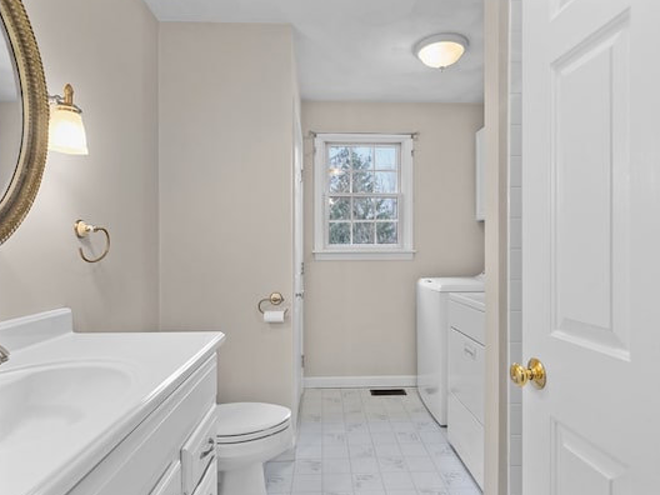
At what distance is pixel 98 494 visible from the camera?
0.65m

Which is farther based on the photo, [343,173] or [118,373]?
[343,173]

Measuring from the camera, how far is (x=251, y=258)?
7.61 ft

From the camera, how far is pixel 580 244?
0.75 m

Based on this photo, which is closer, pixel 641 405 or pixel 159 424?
pixel 641 405

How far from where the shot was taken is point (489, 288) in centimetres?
129

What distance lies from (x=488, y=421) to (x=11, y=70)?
172 cm

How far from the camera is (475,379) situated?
2.07 metres

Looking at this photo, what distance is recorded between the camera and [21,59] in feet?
3.93

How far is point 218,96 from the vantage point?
2.30 meters

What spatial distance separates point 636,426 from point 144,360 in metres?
1.03

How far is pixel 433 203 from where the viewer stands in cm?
352

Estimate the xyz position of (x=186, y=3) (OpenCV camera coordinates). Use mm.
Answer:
(-710, -1214, 2122)

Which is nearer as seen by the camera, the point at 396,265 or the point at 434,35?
the point at 434,35

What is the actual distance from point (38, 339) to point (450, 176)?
3042 mm

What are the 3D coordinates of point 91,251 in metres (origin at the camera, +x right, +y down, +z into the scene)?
(-0.91, 0.02, 1.64)

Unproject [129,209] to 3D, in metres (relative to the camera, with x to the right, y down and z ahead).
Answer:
(-0.92, -0.17, 1.95)

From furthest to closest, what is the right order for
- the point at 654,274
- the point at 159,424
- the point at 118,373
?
the point at 118,373 > the point at 159,424 > the point at 654,274

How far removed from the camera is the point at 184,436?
1.03 m

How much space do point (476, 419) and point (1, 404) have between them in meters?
1.87

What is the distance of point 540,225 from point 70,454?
3.01 ft

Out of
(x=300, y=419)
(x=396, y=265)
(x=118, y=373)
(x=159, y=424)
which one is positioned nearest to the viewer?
(x=159, y=424)

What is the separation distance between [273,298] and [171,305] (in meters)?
0.55
